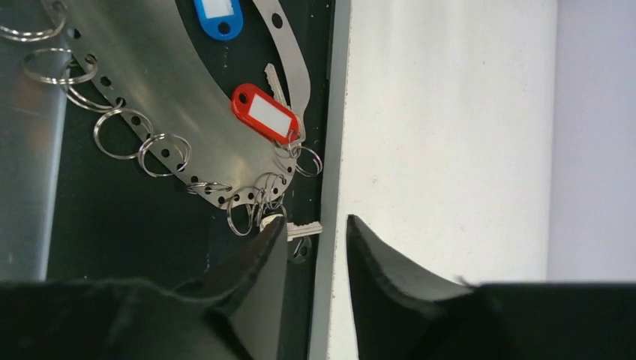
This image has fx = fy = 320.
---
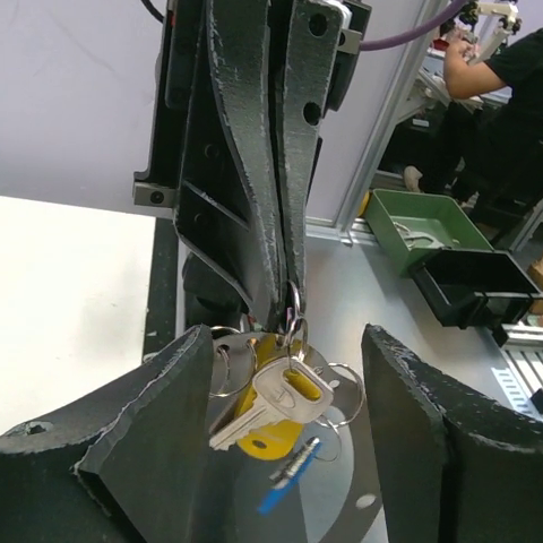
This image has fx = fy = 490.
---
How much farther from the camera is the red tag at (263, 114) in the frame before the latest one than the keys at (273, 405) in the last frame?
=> 2.9 centimetres.
